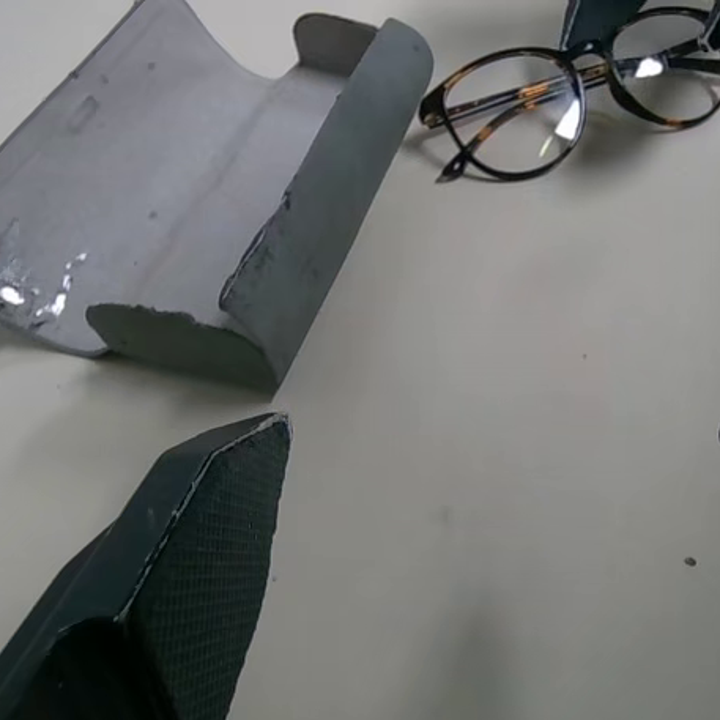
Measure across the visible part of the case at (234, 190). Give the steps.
True size ≈ 11.6 cm
Endpoints: (44, 99), (350, 245)
Size in the image = √((350 - 44)² + (245 - 99)²) = 339 px
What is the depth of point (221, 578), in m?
0.072
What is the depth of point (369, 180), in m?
0.218
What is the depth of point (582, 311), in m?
0.194
